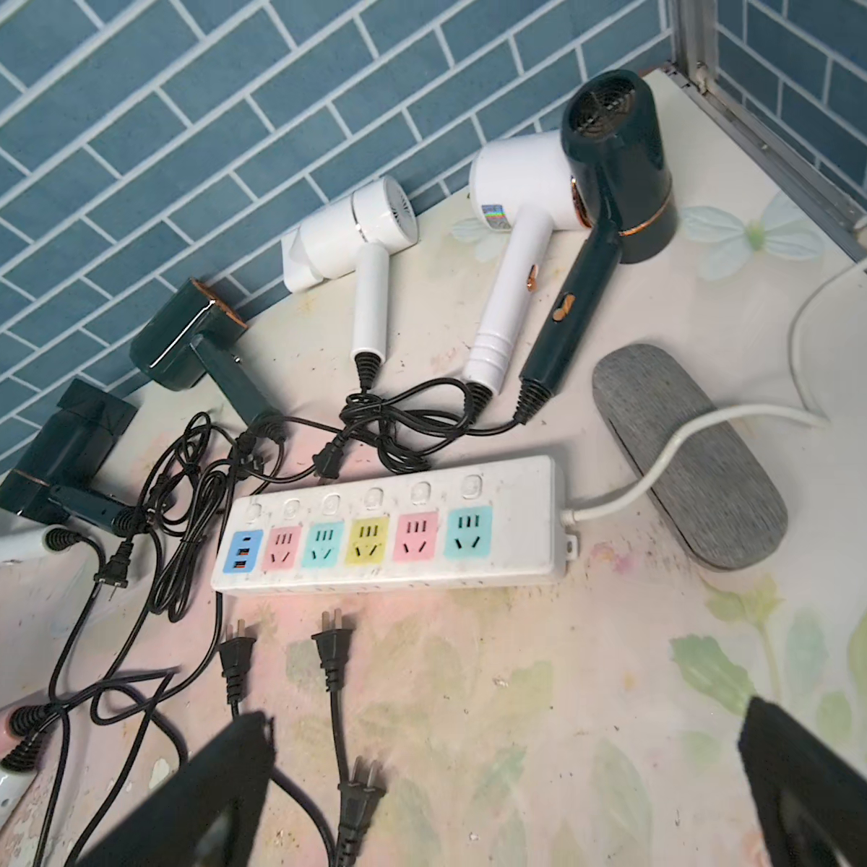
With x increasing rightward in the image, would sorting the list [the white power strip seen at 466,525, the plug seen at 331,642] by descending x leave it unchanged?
yes
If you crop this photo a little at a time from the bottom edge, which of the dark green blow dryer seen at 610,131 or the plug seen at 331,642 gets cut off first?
the plug
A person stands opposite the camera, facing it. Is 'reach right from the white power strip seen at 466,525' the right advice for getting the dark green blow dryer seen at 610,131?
no
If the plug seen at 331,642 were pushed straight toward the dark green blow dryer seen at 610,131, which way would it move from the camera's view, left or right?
right
